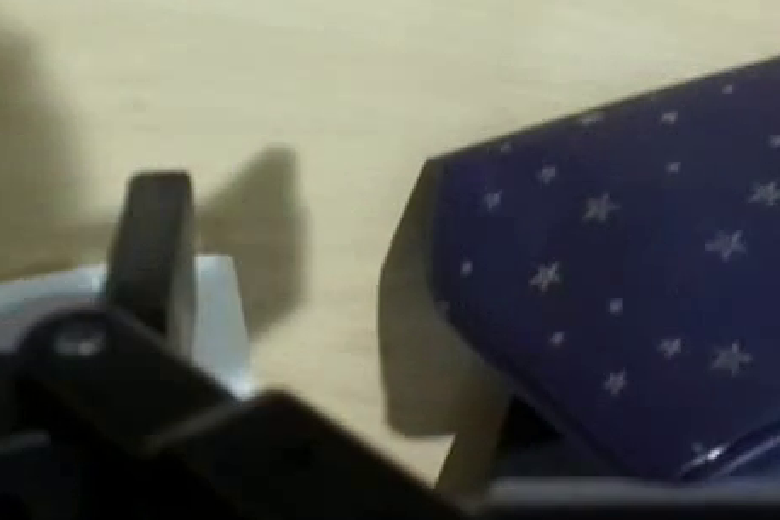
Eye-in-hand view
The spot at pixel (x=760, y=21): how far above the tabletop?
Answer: 0.0 centimeters
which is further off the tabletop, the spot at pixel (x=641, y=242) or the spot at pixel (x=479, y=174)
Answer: the spot at pixel (x=641, y=242)
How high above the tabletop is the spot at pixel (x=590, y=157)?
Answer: 2.9 centimeters
